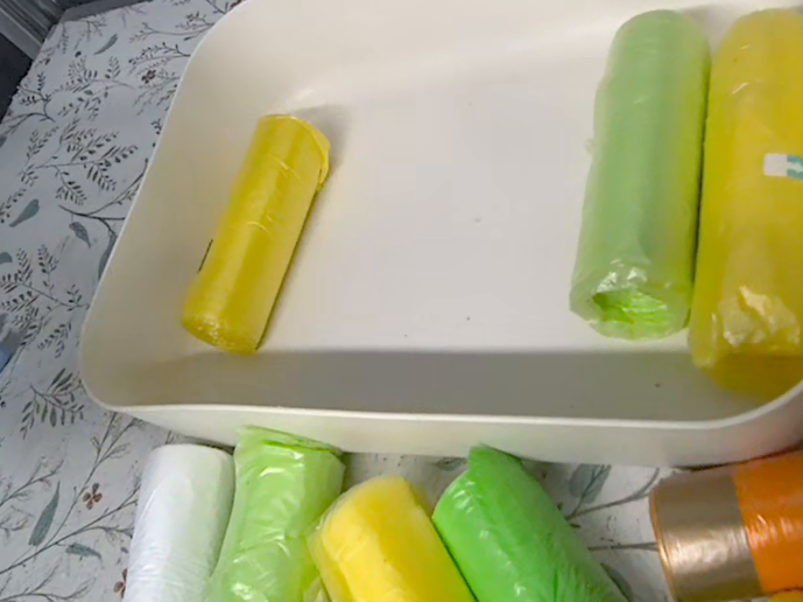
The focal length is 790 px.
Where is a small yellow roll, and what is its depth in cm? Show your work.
Pixel: (284, 162)
Endpoints: (213, 345), (303, 120)
Apparent size = sqrt((303 - 213)**2 + (345 - 120)**2) = 242 px
Physical size ~ 13.2 cm
Distance = focal length * physical size / apparent size = 790 * 13.2 / 242 = 43.1 cm
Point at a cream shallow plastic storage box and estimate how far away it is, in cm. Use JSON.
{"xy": [439, 50], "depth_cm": 48.5}
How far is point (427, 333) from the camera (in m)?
0.405
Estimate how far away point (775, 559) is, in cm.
25.7
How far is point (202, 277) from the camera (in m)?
0.433
